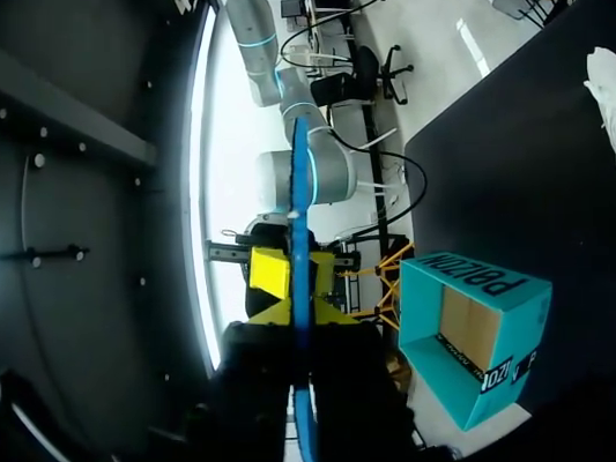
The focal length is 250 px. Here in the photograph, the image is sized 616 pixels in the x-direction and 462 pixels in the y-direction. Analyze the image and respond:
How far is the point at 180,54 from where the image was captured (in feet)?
9.008

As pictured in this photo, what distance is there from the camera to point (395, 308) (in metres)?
2.578

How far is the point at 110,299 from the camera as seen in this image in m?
2.093

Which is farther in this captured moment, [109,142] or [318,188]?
[109,142]

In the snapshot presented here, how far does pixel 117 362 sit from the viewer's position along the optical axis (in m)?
1.919

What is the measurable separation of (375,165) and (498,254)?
298.2 centimetres

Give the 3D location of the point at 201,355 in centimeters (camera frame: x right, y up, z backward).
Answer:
(-153.5, -186.4, -300.8)

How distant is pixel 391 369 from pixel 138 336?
326.7 cm

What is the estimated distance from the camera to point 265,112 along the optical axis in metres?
3.032

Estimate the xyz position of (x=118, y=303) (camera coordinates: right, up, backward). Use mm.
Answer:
(-2302, -946, -2223)

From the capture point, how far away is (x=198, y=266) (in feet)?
9.383

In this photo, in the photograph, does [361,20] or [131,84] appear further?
[361,20]

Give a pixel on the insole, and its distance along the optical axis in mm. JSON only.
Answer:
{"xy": [301, 218], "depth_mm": 99}

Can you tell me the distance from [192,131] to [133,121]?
94.7cm

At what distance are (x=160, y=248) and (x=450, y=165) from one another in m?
3.446

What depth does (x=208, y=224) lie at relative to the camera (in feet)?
10.199

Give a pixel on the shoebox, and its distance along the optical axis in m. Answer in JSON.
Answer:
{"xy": [468, 334], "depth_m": 0.507}

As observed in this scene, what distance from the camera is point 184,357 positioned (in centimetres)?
301.3

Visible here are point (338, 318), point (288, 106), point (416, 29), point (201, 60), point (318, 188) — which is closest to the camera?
point (338, 318)
